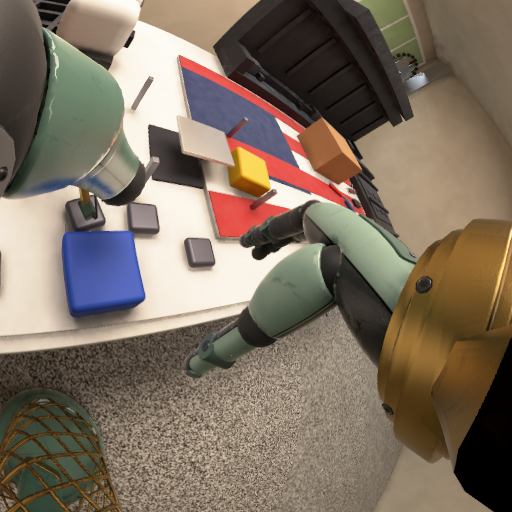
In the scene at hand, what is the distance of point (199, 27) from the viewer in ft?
5.629

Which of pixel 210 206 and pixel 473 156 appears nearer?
pixel 210 206

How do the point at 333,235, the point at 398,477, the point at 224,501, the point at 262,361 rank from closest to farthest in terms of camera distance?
1. the point at 333,235
2. the point at 224,501
3. the point at 262,361
4. the point at 398,477

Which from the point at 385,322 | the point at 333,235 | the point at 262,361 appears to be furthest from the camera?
the point at 262,361

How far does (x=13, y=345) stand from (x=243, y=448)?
1.273 m

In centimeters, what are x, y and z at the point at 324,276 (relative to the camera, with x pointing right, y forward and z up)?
(2.2, 7.7, -0.7)

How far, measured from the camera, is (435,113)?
2583 millimetres

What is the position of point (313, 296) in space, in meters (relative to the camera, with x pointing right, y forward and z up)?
(0.019, 0.077, -0.013)

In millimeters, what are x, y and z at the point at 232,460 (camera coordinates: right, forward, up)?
(-121, 945, -1056)

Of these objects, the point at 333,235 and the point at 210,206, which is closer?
the point at 333,235

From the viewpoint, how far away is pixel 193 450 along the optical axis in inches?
33.55

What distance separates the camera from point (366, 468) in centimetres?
165.6

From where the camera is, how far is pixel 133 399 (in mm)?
798

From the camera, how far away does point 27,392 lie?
43.0 centimetres

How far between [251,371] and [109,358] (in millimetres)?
784

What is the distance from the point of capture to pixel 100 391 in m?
0.718

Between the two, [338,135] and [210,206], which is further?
[338,135]

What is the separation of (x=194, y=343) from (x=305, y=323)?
115.8 centimetres

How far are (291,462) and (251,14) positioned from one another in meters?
2.509

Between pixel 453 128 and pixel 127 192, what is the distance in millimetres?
4213

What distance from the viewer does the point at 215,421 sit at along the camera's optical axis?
39.42 inches

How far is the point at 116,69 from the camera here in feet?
1.415

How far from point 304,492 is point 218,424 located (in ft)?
3.163
